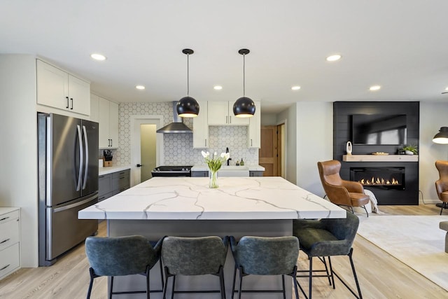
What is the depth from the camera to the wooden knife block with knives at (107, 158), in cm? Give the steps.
Edge pixels: (107, 149), (108, 166)
Real size across the view ≈ 39.1 cm
Size in the image = sqrt((108 - 107)^2 + (166 - 149)^2) = 17 px
Focal length ≈ 220 px
Distance = focal length * real size / size in the image = 220 * 39.1 / 17 = 506.0 cm
